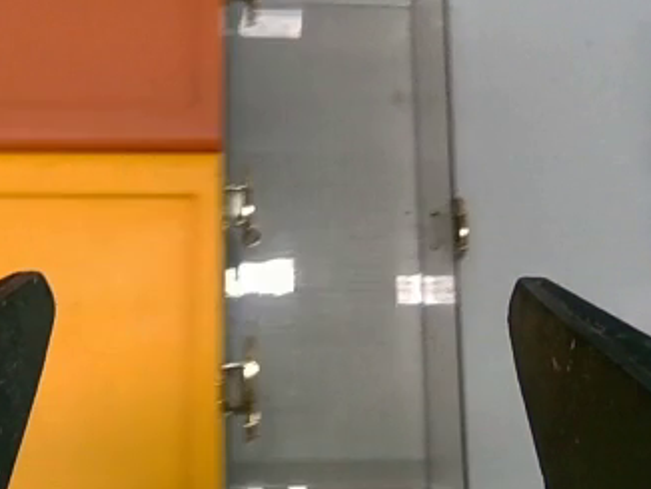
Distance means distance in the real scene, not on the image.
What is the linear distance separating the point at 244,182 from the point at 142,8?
23.5 cm

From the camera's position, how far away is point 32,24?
0.887ft

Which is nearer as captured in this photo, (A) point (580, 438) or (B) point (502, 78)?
(A) point (580, 438)

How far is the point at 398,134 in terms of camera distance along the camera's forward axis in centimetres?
51.9

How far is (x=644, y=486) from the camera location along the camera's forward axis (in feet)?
0.313

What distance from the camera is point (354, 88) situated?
520 mm

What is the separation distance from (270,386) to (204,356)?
0.769 feet

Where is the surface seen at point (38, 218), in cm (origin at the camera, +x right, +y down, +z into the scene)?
(-9.7, -0.9, 26.3)

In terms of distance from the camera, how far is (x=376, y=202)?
51.2cm

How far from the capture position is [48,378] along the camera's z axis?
25.7cm

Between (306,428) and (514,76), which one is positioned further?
(514,76)

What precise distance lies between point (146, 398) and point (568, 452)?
16.9 cm

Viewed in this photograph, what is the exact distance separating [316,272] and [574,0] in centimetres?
26.5

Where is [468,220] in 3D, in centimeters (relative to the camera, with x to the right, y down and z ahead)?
(9.4, -1.6, 51.6)

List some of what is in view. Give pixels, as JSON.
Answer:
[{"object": "clear case", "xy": [338, 308]}]

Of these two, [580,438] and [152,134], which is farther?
[152,134]

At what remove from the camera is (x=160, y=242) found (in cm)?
26.5

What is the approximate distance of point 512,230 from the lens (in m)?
0.518
